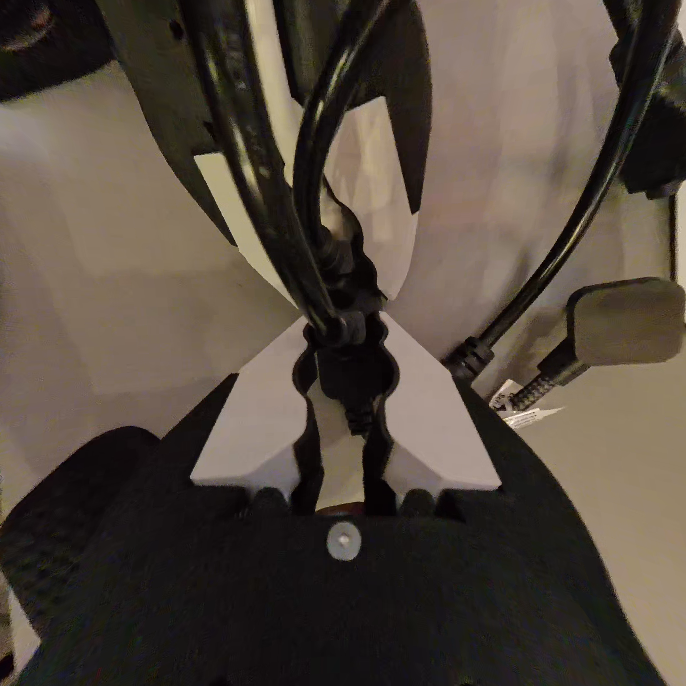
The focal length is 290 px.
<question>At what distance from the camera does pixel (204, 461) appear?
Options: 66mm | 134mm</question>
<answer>66mm</answer>
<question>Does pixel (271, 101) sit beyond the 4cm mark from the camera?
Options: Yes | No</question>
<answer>Yes</answer>
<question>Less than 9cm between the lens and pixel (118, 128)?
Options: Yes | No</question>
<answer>No</answer>
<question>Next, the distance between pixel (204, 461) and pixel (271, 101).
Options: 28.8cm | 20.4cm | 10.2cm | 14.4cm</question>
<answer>10.2cm</answer>
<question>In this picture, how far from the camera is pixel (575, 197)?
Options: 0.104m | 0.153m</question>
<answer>0.153m</answer>
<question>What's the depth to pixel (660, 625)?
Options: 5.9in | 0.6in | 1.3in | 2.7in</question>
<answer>5.9in</answer>
